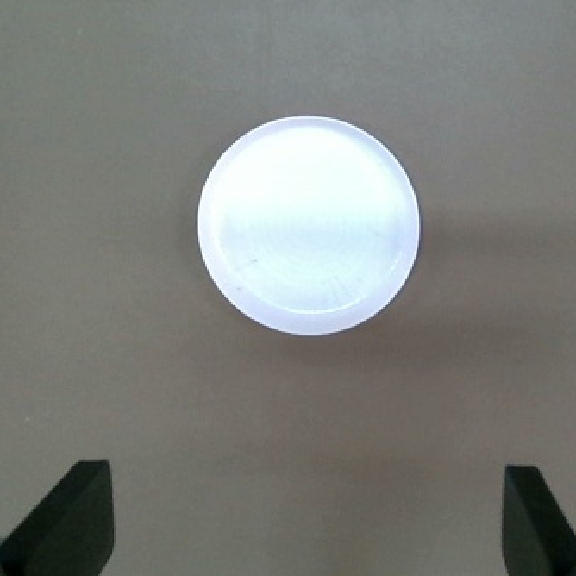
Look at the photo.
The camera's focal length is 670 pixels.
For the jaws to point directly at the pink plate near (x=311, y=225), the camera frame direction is up.
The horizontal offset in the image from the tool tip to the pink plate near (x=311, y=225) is 2.5 cm to the left.
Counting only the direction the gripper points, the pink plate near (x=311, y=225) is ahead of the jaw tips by 41.2 cm.
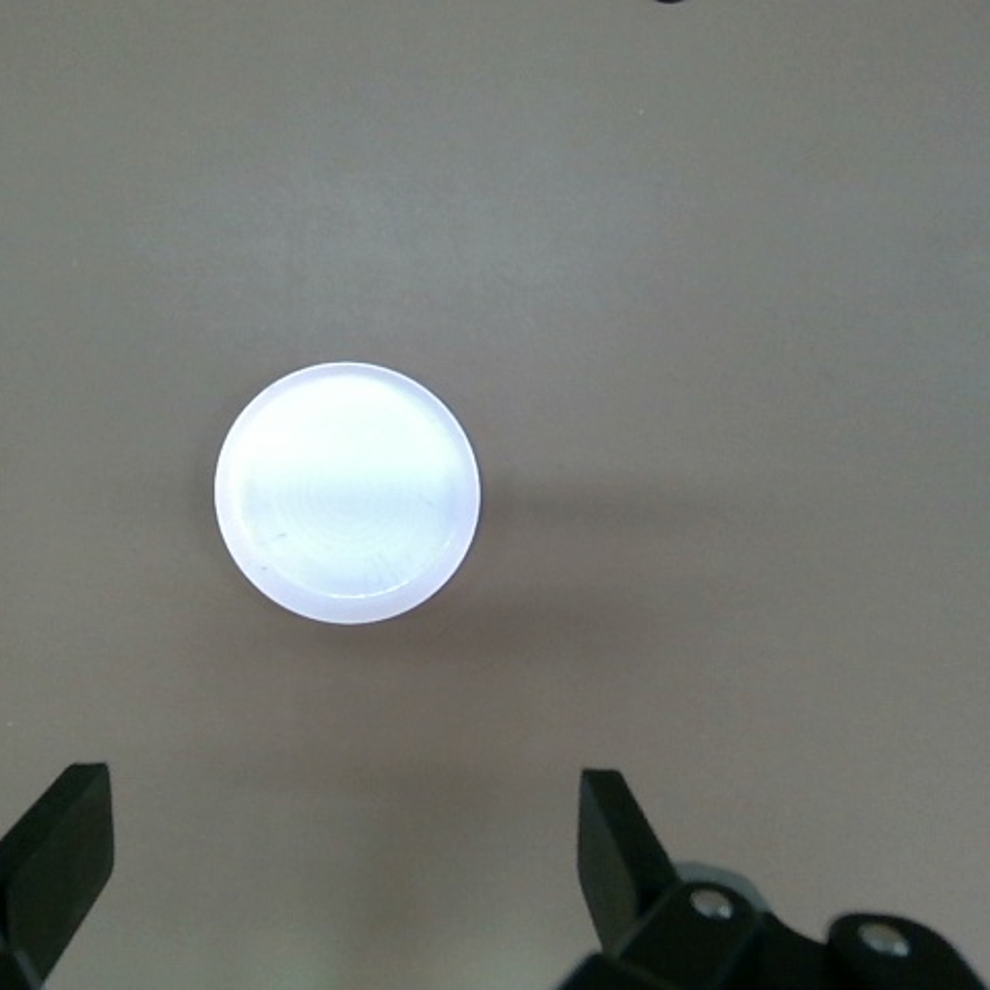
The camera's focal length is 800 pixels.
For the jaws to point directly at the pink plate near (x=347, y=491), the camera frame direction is up.
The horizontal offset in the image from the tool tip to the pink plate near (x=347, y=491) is 2.6 cm to the left.
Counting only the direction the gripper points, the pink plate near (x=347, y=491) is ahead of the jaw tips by 41.2 cm.
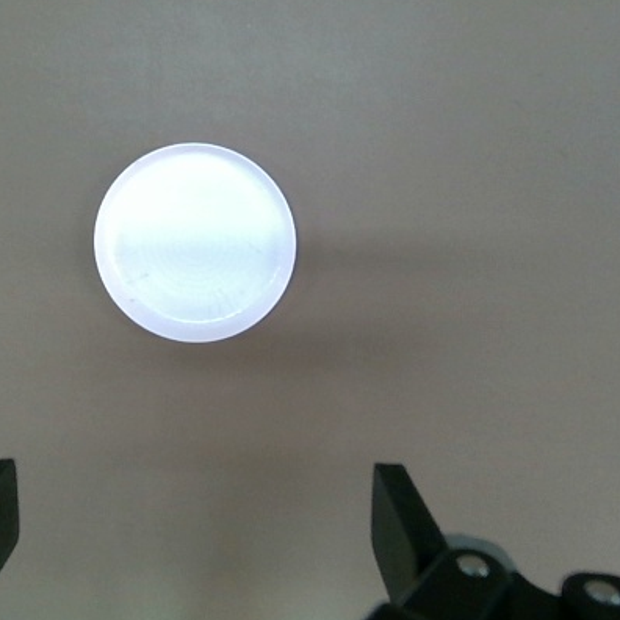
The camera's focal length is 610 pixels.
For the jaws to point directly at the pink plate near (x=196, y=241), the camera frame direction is up.
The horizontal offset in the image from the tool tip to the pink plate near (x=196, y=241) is 2.6 cm to the left.
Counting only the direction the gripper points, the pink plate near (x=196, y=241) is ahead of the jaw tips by 41.2 cm.
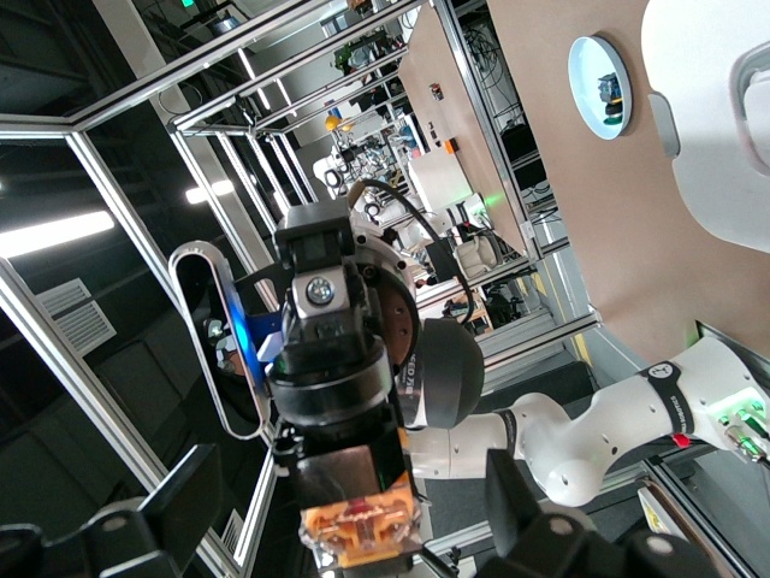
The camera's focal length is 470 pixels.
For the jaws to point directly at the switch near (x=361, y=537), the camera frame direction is down.
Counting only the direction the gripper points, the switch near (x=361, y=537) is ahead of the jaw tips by 6.2 cm.
